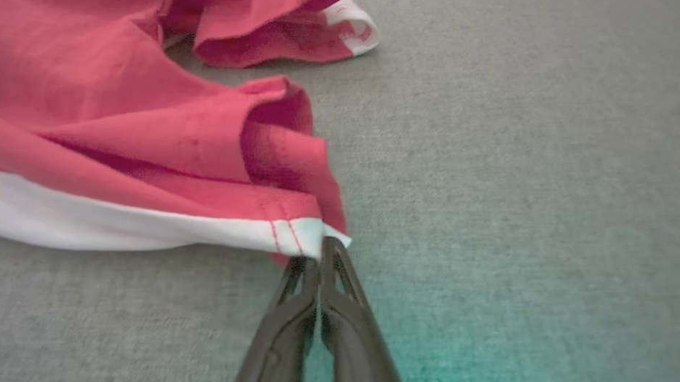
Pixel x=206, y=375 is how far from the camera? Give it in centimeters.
approximately 9.5 centimeters
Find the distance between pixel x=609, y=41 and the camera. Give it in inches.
approximately 7.5 inches
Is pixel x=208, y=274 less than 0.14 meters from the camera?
yes
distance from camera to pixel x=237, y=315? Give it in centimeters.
approximately 10.4 centimeters
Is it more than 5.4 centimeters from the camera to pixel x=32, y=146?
yes
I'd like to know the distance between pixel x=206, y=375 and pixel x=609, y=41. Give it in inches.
approximately 9.2 inches
